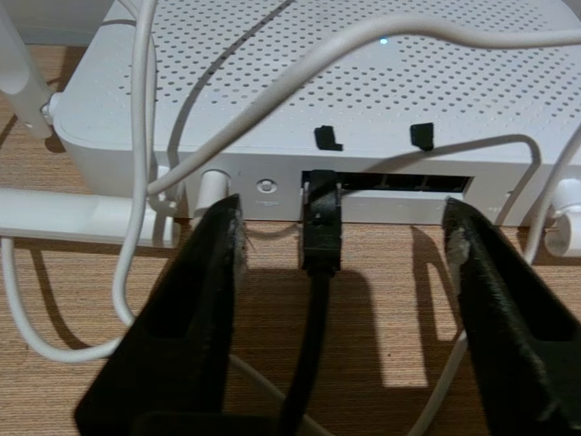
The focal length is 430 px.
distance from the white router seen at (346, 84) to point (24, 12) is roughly 22.6 centimeters
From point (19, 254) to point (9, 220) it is 3.2 centimeters.
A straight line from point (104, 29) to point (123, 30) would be 0.9 centimeters long.
